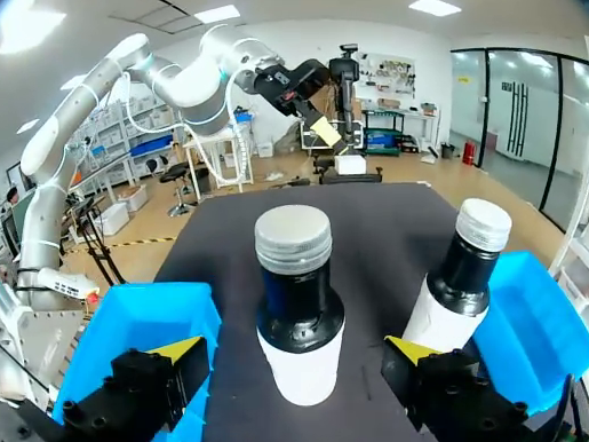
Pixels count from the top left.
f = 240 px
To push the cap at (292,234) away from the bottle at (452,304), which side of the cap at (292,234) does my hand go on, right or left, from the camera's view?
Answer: right
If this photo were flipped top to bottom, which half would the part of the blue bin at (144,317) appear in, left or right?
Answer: left
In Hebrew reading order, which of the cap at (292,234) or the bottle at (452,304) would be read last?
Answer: the cap
